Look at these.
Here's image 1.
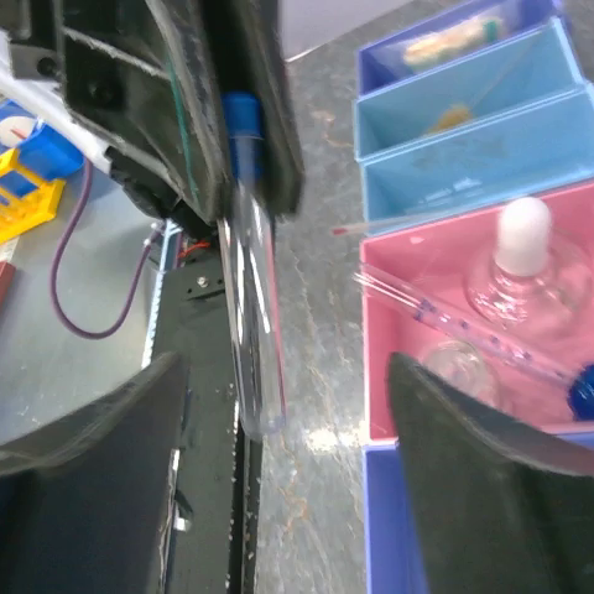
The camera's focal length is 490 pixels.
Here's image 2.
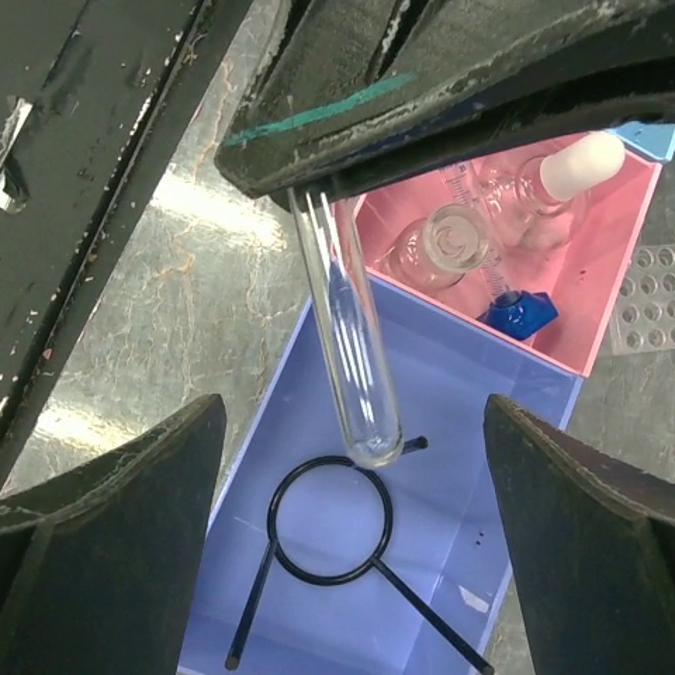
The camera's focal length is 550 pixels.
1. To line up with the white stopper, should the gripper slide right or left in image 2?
right
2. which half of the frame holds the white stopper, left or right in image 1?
right
